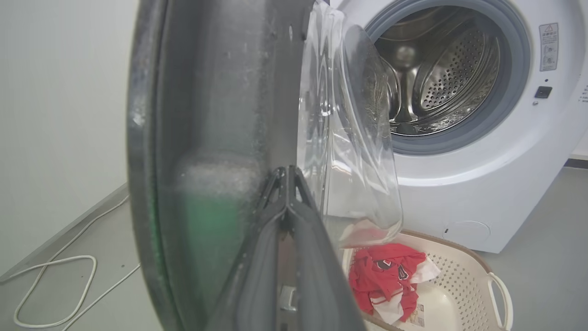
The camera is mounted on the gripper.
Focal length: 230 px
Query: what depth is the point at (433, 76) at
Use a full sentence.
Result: The camera is separated from the point at (433, 76) by 76.1 centimetres.
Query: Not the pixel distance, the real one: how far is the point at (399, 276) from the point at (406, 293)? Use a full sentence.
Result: A straight line from the point at (399, 276) to the point at (406, 293) would be 5.6 centimetres long.
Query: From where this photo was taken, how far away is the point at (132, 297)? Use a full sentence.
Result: The depth of the point at (132, 297) is 61.2 centimetres.
